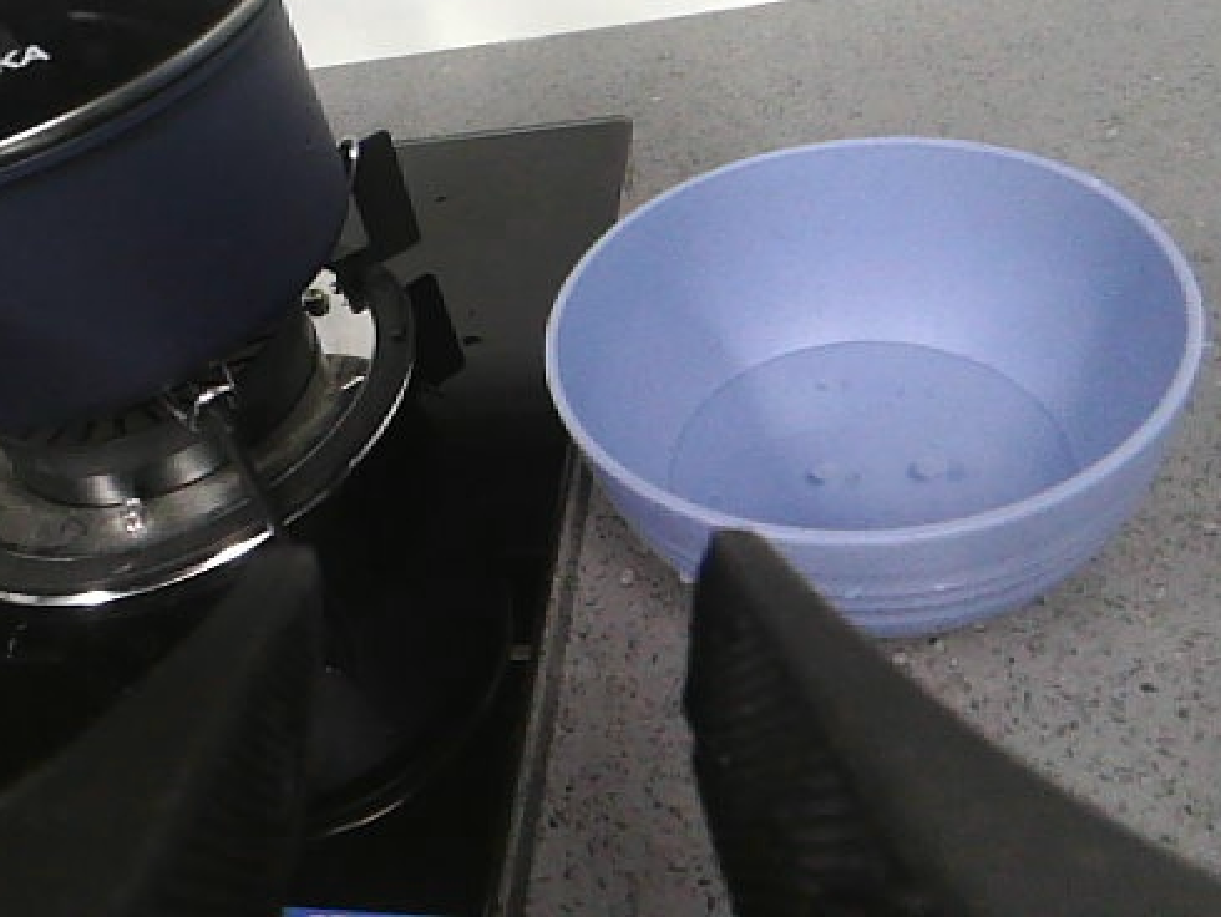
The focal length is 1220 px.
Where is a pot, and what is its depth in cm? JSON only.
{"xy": [76, 188], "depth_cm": 29.8}
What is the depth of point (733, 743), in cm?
10.0
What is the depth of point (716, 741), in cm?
10.5
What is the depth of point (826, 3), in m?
0.58
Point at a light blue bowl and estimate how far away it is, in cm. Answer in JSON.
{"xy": [900, 357], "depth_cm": 36.0}
